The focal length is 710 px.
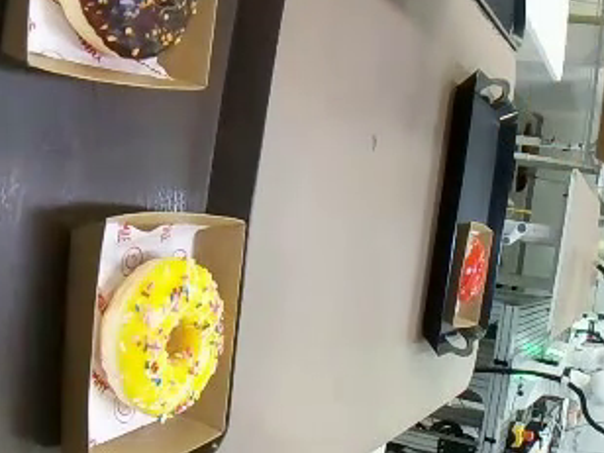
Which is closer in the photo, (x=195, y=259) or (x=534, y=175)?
(x=195, y=259)

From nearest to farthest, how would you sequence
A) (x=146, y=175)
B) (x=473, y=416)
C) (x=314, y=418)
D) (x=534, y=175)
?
(x=146, y=175) → (x=314, y=418) → (x=473, y=416) → (x=534, y=175)

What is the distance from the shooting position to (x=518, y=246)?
3.218m

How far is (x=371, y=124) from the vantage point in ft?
2.274

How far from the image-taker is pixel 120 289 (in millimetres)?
375

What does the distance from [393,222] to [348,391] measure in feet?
0.632

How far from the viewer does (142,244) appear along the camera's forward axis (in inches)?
15.75

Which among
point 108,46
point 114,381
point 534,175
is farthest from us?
point 534,175

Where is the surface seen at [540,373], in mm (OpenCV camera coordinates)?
(934, 571, 2636)

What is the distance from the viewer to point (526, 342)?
9.303 ft

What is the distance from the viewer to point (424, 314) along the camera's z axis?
92.1 centimetres

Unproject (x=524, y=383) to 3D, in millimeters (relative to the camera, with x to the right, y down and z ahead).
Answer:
(880, 617, 2669)

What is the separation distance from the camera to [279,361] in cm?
58.7

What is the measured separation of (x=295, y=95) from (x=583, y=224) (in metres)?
2.469

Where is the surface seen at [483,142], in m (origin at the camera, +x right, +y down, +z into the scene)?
(0.267, -0.129, 1.032)

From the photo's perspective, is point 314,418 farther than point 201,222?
Yes

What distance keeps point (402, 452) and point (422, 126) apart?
2.180m

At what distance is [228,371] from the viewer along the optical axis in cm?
45.6

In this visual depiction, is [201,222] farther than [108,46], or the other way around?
[201,222]

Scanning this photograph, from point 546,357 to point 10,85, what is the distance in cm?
283.8

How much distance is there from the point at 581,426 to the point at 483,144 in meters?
2.639

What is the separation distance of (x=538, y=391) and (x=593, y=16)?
2.384 m

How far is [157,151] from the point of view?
0.423 meters
